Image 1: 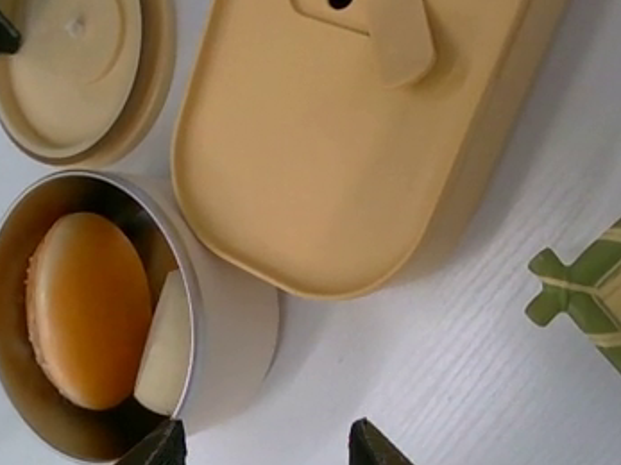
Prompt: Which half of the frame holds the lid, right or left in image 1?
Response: left

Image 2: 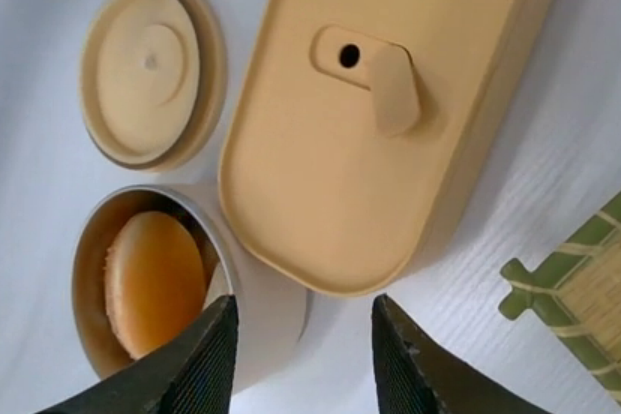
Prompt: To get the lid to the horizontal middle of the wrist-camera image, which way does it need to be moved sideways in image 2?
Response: right

